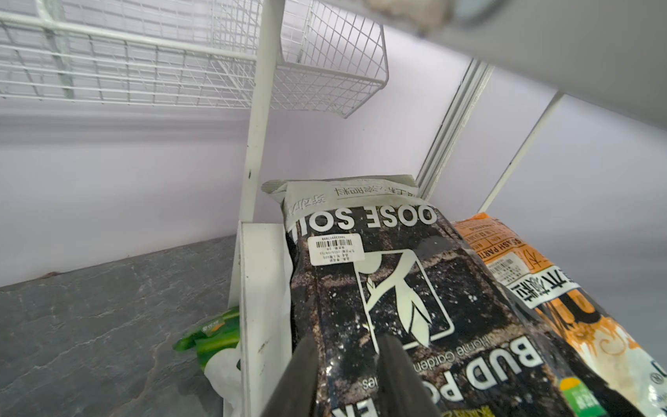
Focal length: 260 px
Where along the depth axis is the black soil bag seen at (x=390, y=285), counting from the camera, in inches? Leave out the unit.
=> 7
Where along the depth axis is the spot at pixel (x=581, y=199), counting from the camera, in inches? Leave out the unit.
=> 18
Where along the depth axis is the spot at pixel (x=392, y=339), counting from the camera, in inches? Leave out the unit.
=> 3
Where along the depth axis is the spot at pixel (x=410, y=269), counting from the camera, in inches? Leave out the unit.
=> 7
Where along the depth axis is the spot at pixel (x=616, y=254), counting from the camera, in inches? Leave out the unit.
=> 17
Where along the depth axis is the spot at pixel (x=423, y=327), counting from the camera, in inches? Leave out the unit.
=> 6
